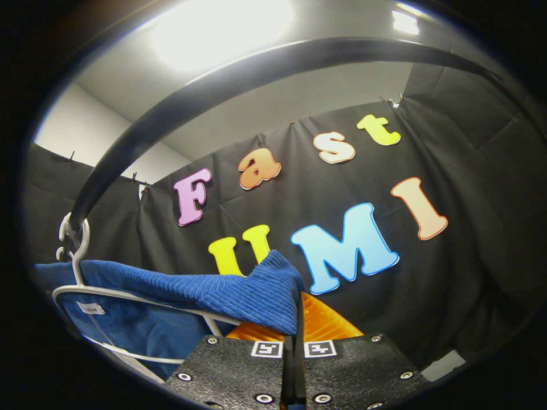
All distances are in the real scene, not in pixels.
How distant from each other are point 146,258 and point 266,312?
124.7 centimetres

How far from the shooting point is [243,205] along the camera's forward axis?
87.0 cm

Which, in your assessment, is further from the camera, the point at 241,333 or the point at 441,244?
the point at 441,244

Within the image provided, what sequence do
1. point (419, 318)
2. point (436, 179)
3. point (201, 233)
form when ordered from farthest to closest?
point (201, 233) → point (436, 179) → point (419, 318)

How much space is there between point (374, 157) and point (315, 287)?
0.70 m

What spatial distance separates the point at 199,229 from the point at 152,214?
0.48 metres

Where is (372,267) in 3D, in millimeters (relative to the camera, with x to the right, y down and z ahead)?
(355, 261, 552)

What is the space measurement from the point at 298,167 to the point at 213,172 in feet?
1.68

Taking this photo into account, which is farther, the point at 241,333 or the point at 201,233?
the point at 201,233

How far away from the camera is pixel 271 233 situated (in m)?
0.76

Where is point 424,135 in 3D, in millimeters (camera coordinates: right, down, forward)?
(796, -444, 657)

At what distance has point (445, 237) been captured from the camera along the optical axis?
493 mm

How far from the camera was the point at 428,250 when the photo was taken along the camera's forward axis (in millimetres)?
502

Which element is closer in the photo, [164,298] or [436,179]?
[164,298]

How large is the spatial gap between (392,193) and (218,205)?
2.736ft

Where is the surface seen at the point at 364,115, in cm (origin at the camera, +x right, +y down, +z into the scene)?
(51.4, -60.5, 84.6)

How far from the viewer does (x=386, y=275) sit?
20.66 inches

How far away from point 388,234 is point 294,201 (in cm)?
41.8

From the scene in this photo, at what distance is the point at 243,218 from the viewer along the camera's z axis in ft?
2.76

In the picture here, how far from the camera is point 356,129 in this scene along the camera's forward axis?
822 millimetres

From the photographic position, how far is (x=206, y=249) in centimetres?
85.5

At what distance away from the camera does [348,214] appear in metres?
0.66

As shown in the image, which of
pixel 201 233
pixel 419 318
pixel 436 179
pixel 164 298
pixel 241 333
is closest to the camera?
pixel 241 333
